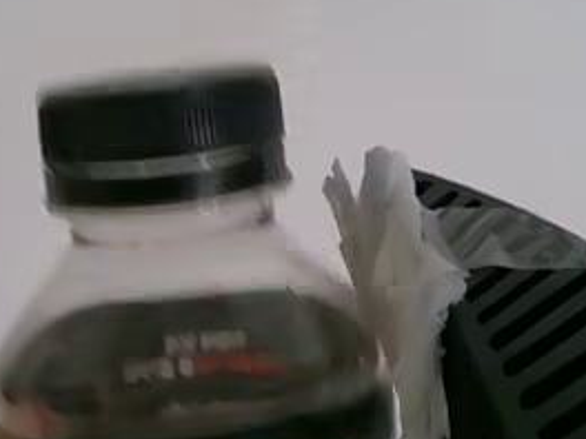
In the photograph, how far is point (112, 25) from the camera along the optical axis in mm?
536

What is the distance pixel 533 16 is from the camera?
56.0 cm

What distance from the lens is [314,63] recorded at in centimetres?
57.4

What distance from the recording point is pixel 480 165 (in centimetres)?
66.4

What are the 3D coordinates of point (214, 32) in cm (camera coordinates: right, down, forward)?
(-5.1, -12.0, 54.5)

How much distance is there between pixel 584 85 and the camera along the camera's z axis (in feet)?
2.001

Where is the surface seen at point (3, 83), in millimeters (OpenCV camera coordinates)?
(-197, -93, 565)

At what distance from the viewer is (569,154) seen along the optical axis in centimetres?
65.8

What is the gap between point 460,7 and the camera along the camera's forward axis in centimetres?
54.9

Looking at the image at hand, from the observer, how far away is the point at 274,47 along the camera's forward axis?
0.561 meters

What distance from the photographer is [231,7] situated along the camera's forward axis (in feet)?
1.747
